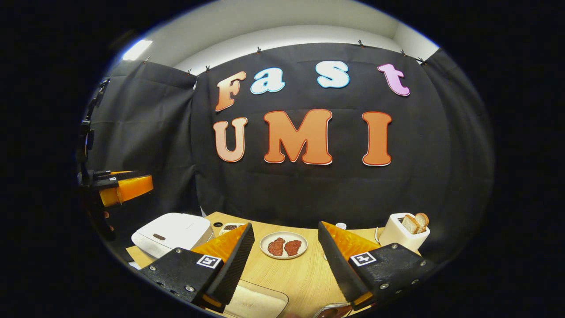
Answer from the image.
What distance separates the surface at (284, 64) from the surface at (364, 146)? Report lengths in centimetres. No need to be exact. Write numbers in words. Seventy-six centimetres.
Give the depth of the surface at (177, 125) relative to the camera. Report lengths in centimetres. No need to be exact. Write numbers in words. Eighty-nine centimetres.
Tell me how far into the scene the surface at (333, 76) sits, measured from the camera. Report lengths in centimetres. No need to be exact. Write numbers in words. Sixty-four centimetres.
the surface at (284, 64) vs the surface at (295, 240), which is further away The surface at (284, 64).
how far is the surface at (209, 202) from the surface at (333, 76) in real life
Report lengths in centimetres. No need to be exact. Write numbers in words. One hundred thirty-five centimetres.
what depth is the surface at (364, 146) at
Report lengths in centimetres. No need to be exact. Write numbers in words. Sixty-three centimetres.
